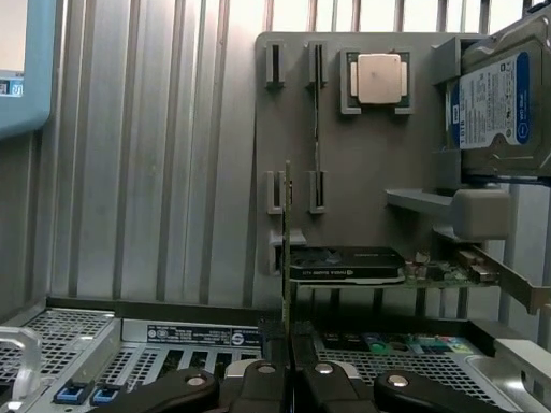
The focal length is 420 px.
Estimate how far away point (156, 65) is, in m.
0.379
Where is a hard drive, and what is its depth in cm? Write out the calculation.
Pixel: (522, 107)
Edge pixels: (524, 17), (524, 176)
Apparent size = 176 − 17 = 159 px
True size ≈ 10.0 cm
Distance = focal length × true size / apparent size = 420 × 10.0 / 159 = 26.4 cm
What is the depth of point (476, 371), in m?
0.310
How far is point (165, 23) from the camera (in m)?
0.379
